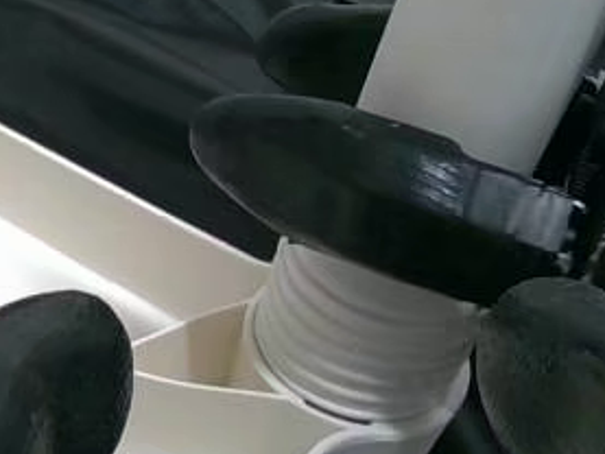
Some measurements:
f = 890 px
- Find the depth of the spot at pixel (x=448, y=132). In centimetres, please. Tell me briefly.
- The distance between the lens and the spot at pixel (x=448, y=132) is 15.1 cm.
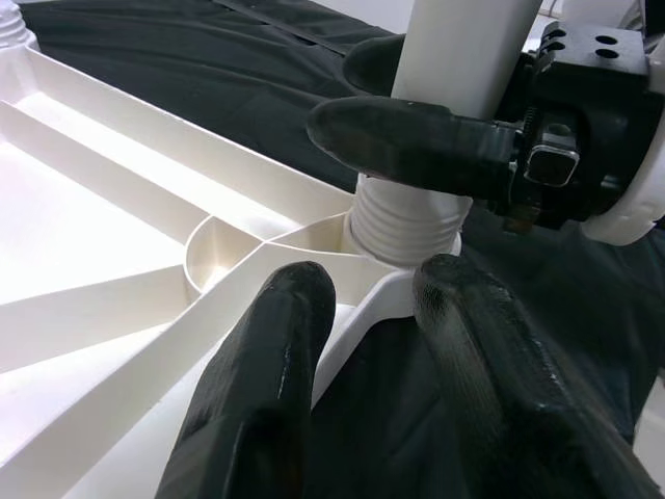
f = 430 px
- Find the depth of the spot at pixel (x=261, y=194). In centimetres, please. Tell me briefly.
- The distance between the lens and the spot at pixel (x=261, y=194) is 25.2 cm.
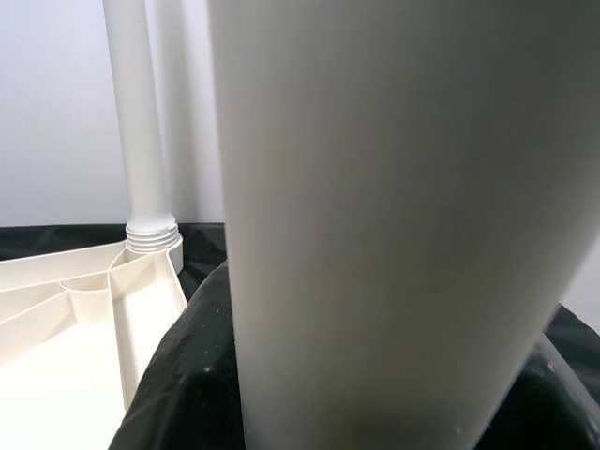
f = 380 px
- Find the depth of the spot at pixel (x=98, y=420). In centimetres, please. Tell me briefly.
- The distance between the lens and the spot at pixel (x=98, y=420) is 22.0 cm.
